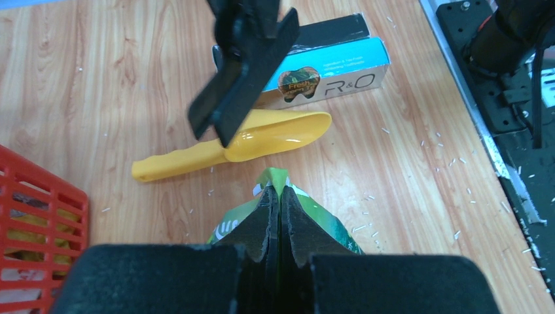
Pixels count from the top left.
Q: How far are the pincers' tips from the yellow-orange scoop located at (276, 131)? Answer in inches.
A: 6.4
